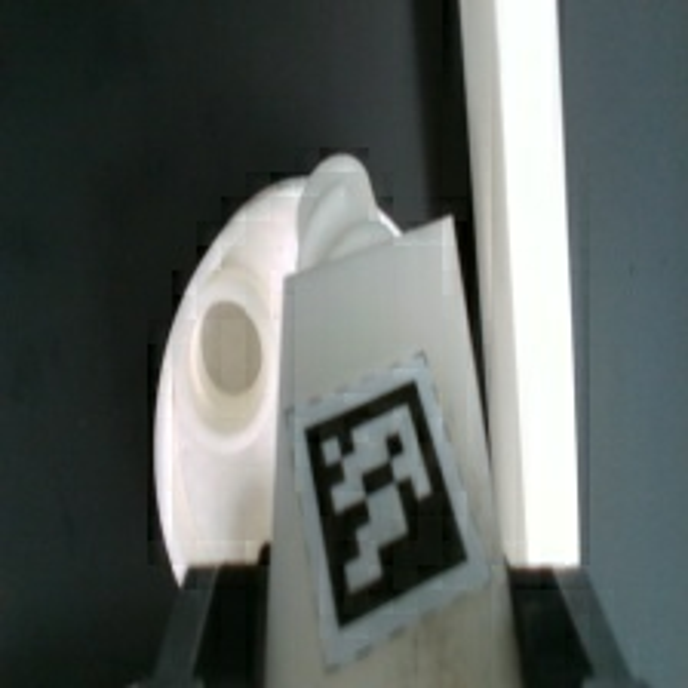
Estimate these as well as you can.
the surface at [422, 72] depth estimate - 17.9 cm
Euclidean the surface at [422, 72]–the surface at [75, 428] - 14.8 cm
the surface at [268, 121] distance to camera - 17.5 cm
the surface at [523, 425] depth value - 17.0 cm
the surface at [477, 234] depth - 18.4 cm
